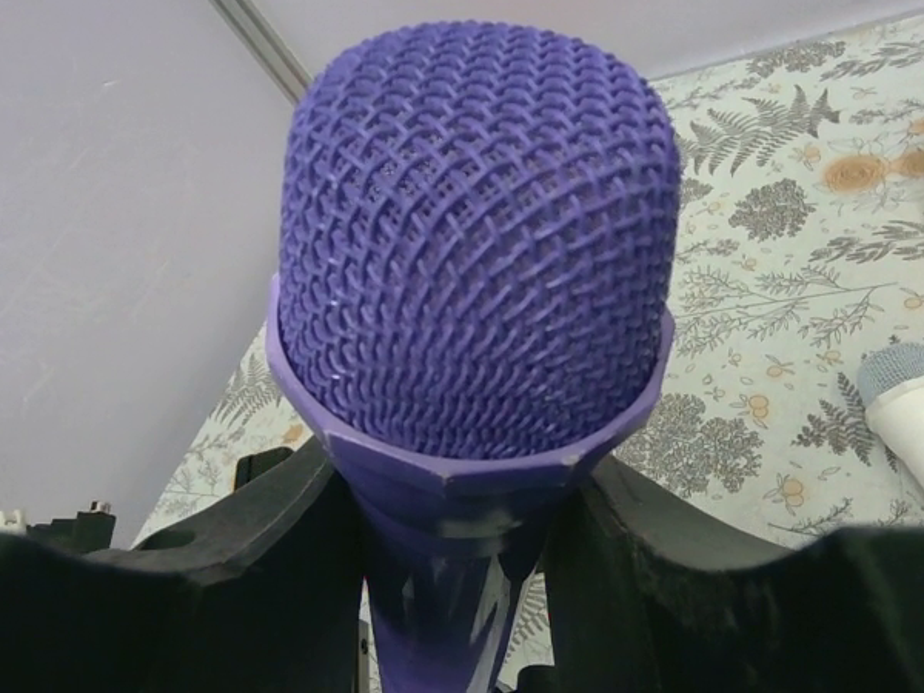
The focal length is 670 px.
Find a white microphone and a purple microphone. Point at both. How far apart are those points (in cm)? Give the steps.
White microphone: pixel (921, 407), depth ~ 32.0 cm
Purple microphone: pixel (468, 321), depth ~ 6.7 cm
Difference across the image ~ 22.6 cm
Depth difference = 32.0 - 6.7 = 25.3 cm
Total distance = sqrt(difference across the image**2 + depth difference**2) = sqrt(22.6**2 + 25.3**2) = 33.9 cm
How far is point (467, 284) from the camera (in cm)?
6.6
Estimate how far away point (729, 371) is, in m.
0.433
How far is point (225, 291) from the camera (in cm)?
79.4
